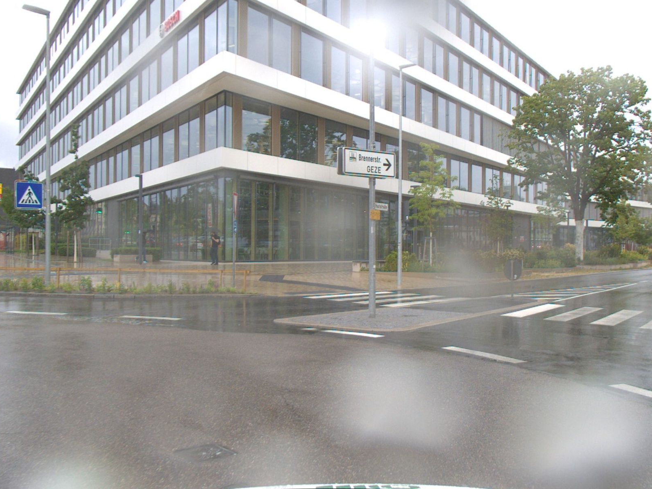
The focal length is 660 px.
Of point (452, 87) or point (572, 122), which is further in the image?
point (572, 122)

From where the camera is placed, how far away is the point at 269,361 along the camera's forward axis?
859 cm

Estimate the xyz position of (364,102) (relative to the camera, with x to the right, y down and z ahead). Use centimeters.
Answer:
(260, -923, 4471)

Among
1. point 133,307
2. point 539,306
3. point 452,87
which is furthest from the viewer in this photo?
point 133,307

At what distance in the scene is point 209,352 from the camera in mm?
9313

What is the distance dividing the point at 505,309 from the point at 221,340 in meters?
8.34

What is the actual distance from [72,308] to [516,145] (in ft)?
115

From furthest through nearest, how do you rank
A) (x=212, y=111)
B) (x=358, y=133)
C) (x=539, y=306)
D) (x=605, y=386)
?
1. (x=358, y=133)
2. (x=212, y=111)
3. (x=539, y=306)
4. (x=605, y=386)

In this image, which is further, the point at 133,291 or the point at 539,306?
the point at 133,291

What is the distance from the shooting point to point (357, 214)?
160ft

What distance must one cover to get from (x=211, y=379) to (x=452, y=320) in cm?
749

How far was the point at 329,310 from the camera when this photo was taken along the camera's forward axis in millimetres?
14170

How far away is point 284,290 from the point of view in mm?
21242

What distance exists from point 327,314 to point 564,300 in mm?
8402

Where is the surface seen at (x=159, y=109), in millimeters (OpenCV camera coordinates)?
(-10816, -8367, 42927)

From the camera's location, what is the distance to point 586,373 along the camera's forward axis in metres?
8.20

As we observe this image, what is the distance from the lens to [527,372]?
8.12m

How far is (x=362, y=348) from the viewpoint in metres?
9.90

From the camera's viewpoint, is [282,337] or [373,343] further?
[282,337]

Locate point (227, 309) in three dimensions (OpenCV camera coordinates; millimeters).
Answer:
(-3008, 1895, 20182)

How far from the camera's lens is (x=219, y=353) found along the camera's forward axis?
9.24 metres

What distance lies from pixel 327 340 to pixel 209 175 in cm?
2982

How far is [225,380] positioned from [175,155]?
38949 millimetres
